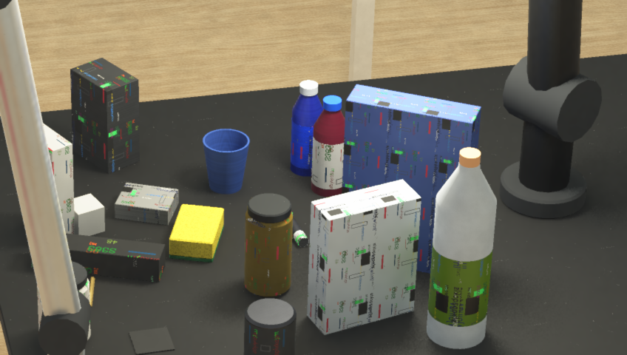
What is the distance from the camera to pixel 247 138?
11.580 feet

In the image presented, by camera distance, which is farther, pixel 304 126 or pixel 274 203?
pixel 304 126

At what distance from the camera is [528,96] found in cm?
343.6

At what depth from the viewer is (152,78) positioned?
207.65 inches

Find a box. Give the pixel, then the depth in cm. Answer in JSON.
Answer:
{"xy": [105, 115], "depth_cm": 353.1}

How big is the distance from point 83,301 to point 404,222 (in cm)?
50.2

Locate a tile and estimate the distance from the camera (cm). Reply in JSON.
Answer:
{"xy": [151, 341], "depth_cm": 317.9}

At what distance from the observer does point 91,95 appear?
354.5 centimetres

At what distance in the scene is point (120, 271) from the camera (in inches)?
130.53

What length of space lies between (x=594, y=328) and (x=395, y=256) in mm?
324

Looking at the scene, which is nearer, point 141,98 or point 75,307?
point 75,307

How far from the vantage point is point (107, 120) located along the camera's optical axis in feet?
11.592

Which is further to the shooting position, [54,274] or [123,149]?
[123,149]

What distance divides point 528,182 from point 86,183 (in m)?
0.727

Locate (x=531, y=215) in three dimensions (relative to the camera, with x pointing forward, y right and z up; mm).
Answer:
(3507, 356, -62)

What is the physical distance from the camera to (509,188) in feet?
11.551

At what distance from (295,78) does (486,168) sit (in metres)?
1.710

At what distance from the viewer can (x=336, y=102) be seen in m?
3.479

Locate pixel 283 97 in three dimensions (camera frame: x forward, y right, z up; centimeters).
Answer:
(383.3, -5.3, 14.3)
